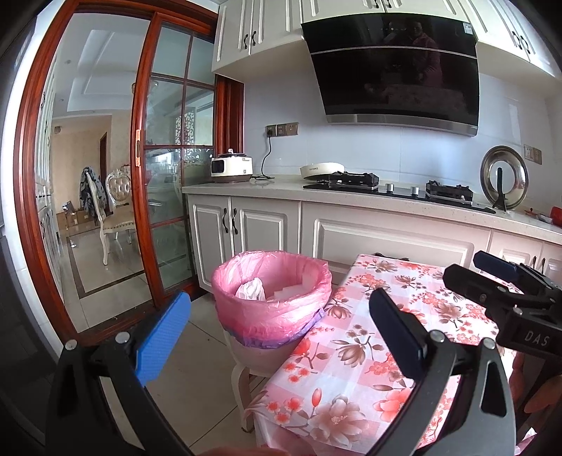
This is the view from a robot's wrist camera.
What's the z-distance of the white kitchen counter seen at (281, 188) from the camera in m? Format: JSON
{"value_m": 0.872}

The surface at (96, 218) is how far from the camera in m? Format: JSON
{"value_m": 1.797}

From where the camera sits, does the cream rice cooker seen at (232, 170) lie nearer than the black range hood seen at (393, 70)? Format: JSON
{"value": false}

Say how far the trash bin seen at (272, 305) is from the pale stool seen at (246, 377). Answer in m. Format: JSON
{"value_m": 0.296}

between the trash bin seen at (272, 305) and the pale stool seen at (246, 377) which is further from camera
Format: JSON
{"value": "pale stool"}

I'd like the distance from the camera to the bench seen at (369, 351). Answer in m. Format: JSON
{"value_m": 0.307}

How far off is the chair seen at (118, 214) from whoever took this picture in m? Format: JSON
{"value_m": 2.189}

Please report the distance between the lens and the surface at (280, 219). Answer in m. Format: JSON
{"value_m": 0.905}

